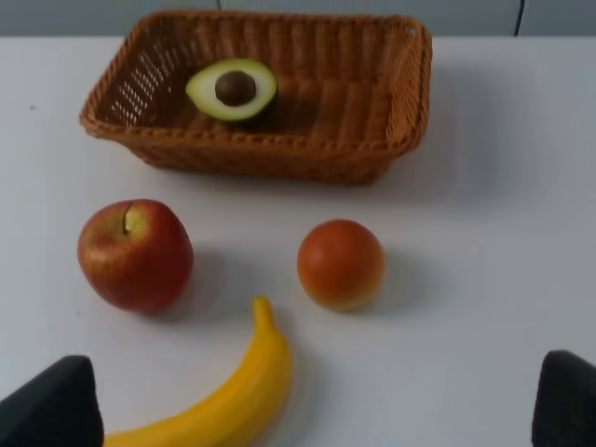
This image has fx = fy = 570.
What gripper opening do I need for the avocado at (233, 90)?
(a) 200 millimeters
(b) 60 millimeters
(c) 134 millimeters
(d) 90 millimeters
d
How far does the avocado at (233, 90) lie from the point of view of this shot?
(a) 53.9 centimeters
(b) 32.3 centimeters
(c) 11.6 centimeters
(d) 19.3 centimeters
a
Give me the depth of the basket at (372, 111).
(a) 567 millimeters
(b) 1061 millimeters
a
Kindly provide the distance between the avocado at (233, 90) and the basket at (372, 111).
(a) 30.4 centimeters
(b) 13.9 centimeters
b
